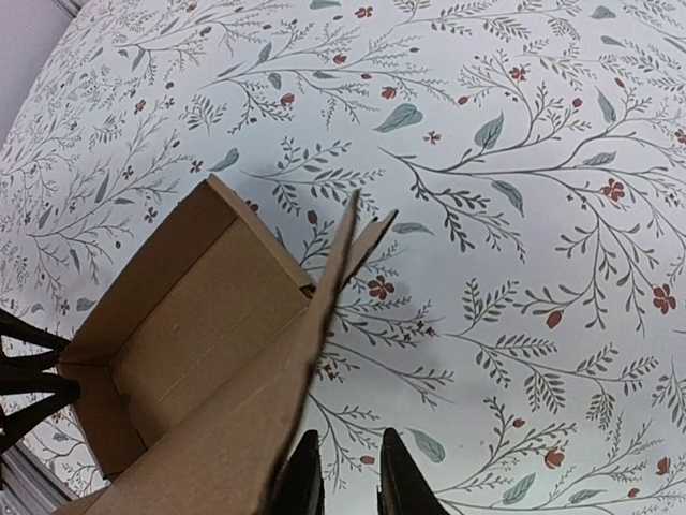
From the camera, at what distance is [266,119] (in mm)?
261

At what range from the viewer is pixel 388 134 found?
232mm

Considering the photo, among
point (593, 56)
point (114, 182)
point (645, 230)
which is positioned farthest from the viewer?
point (114, 182)

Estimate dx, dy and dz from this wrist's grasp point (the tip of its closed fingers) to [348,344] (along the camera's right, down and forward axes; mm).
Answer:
(1, -2, 112)

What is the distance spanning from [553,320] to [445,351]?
2.55 inches

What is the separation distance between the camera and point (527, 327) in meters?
0.183

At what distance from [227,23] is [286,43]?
94mm

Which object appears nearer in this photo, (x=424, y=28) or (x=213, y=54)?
(x=424, y=28)

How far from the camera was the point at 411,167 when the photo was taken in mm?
223

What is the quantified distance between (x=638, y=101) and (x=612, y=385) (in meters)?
0.202

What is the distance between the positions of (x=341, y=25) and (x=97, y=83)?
1.065 feet

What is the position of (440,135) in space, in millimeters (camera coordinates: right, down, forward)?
(62, -77, 224)

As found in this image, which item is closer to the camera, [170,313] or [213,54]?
[170,313]

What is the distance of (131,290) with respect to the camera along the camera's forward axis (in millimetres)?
211

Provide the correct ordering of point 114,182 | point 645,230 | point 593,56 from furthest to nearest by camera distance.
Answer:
point 114,182 > point 593,56 > point 645,230

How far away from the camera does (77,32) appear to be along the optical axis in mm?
442

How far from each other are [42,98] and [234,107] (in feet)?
1.426

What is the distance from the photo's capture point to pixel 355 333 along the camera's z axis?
20.5 cm

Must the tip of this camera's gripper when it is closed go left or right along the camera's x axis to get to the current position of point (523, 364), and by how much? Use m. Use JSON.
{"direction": "right", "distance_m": 0.097}

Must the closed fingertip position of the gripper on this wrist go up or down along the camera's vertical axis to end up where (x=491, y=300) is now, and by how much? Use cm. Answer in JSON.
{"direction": "up", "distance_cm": 2.7}

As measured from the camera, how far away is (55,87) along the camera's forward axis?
1.314 feet

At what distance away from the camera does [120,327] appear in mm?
225

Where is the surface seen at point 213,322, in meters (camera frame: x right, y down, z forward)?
(-0.084, 0.043, 0.224)

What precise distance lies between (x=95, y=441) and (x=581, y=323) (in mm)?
315

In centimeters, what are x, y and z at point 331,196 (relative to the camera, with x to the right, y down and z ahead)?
(-0.8, -3.7, 23.1)

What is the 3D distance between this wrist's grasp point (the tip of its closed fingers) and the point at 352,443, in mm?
111

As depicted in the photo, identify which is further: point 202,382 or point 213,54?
point 213,54
